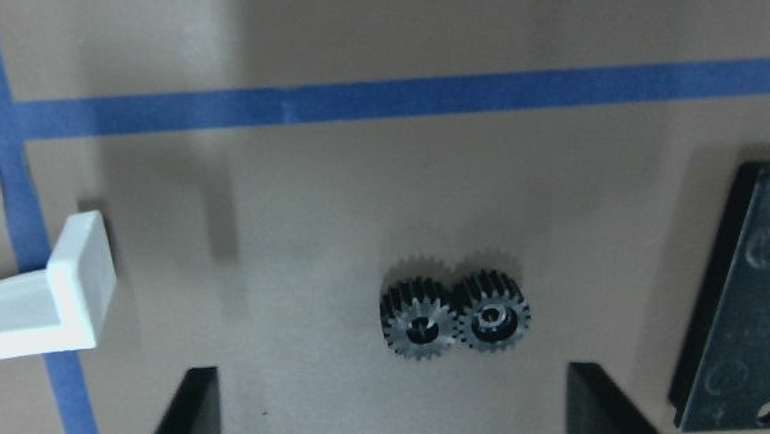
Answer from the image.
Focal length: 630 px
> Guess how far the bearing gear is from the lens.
The bearing gear appears at a camera distance of 0.179 metres.
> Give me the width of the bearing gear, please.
Width-wise, the bearing gear comes in at 0.020 metres.
